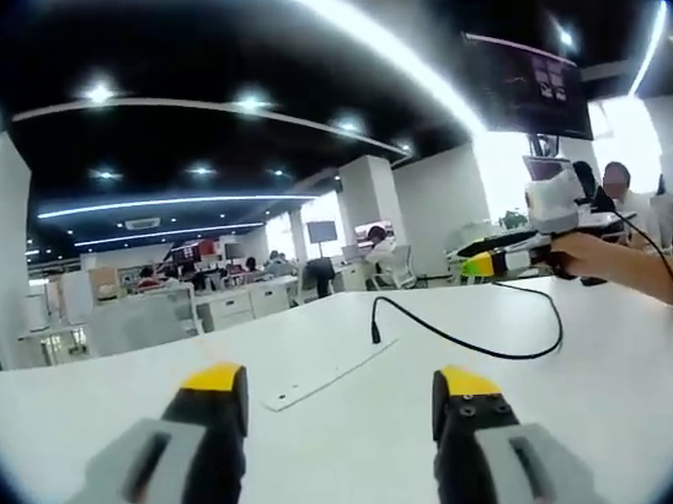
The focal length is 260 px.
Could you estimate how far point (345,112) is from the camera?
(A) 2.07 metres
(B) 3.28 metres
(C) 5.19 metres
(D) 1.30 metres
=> B
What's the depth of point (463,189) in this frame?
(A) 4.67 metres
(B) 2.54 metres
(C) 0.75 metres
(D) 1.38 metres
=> A
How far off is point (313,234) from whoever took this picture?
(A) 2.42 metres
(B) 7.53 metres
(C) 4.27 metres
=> C
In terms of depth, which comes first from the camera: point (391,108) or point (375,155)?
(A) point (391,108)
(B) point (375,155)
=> A
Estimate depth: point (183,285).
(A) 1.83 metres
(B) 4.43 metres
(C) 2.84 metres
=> A
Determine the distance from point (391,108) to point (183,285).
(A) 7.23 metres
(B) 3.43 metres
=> B
